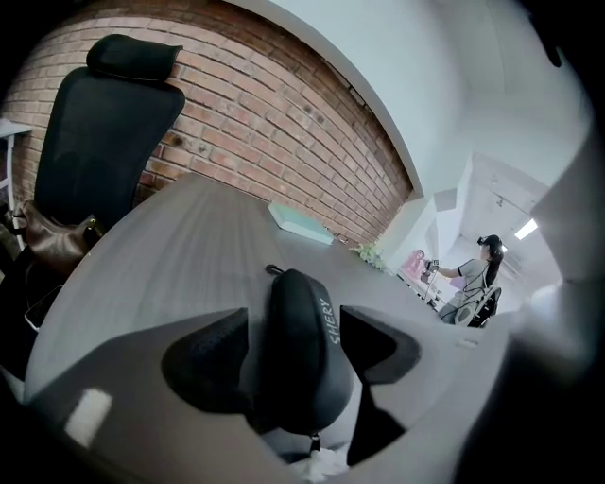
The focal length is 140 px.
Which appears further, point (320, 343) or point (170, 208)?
point (170, 208)

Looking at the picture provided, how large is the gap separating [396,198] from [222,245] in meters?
1.301

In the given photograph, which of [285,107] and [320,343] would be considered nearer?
[320,343]

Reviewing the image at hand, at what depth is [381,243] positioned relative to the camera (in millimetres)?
1187

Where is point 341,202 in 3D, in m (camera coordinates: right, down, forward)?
(0.251, -0.216, 0.818)

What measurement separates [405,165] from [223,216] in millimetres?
1126

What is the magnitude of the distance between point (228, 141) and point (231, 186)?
176 mm

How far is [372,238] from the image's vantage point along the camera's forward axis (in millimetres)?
1187

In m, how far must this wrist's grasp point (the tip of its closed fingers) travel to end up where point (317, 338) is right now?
0.028

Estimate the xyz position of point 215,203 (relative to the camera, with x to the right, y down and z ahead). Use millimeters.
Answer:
(-211, -88, 320)

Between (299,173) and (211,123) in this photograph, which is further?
(299,173)

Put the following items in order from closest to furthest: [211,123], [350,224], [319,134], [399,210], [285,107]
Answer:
[211,123] < [285,107] < [319,134] < [350,224] < [399,210]

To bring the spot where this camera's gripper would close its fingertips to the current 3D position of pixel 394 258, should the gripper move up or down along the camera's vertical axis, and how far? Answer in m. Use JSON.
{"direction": "down", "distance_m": 0.125}

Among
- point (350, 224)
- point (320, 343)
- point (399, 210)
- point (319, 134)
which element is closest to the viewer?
point (320, 343)

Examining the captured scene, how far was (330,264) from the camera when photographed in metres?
0.400

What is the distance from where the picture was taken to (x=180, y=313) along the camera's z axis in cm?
9.7

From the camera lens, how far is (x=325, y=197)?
75.1 centimetres

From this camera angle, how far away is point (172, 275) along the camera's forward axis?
121 millimetres

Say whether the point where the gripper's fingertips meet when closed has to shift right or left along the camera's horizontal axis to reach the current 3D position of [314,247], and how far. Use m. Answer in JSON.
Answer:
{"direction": "right", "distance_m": 0.038}

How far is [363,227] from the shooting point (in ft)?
3.398

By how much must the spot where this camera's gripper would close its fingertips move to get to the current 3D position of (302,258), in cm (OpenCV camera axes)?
(-0.3, -0.7, 22.3)

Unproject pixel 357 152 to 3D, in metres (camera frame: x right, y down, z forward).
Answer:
(0.317, -0.472, 0.677)

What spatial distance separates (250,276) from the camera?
0.193 m

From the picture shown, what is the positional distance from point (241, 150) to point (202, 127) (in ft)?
0.561

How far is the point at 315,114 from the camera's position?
0.496 m

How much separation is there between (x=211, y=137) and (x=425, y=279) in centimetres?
432.0

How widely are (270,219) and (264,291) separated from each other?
0.972 feet
